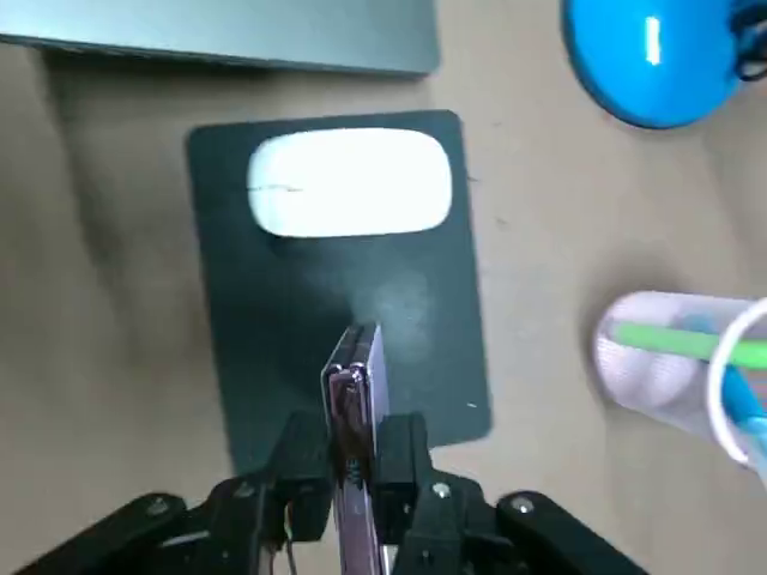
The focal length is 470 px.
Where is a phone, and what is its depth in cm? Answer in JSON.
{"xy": [356, 380], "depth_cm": 12.9}
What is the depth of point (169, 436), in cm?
26.4
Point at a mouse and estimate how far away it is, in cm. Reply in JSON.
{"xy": [351, 182], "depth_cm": 24.9}
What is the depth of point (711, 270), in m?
0.321
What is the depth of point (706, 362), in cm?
23.4
